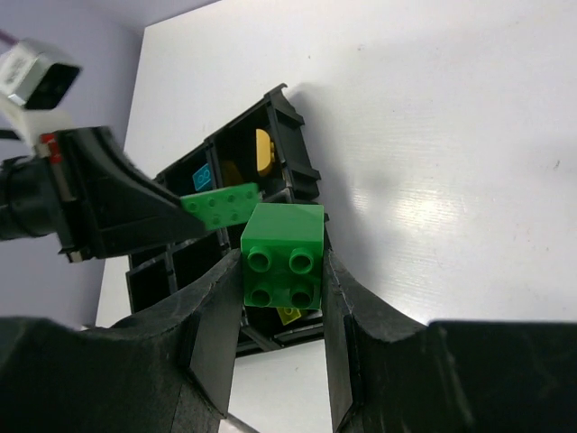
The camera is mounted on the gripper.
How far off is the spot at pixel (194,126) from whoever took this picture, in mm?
~665 millimetres
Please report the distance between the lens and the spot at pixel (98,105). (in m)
~0.810 metres
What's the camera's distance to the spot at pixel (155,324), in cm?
~7.3 centimetres
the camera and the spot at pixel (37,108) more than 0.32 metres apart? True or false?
False
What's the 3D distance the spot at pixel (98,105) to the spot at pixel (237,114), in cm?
~42.3 centimetres
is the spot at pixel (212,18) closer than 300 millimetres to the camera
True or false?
False
